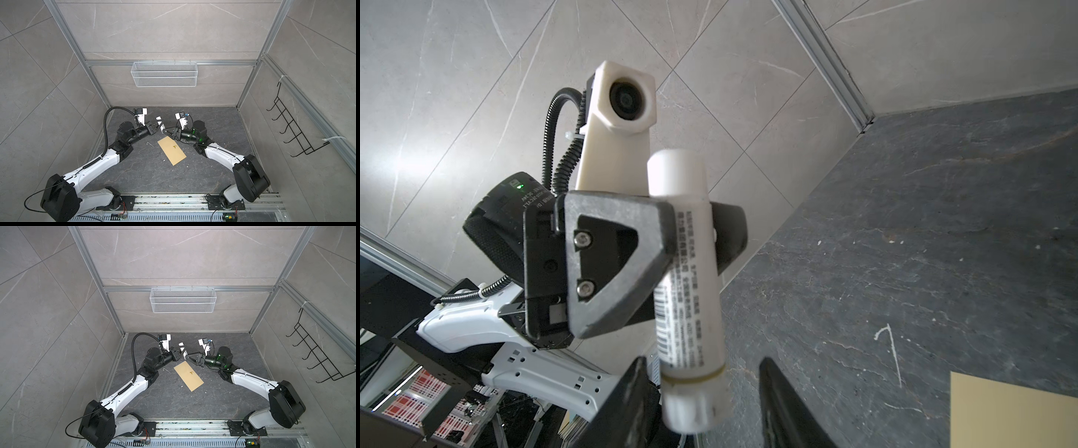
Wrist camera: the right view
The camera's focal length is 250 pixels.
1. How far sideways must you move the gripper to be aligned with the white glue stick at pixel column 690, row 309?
Left: 0.3 cm
